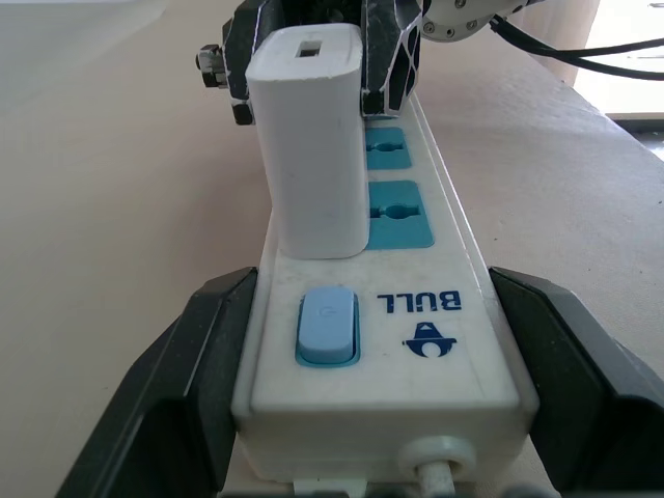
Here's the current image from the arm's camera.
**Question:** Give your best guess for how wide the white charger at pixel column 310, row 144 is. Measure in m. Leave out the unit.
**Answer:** 0.023

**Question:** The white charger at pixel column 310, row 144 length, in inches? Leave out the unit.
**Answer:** 2.3

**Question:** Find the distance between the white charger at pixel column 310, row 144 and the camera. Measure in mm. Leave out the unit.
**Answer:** 84

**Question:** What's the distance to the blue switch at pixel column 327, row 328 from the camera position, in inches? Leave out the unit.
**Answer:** 3.2

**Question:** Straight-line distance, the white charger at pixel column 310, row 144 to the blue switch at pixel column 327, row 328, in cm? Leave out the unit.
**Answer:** 3.7

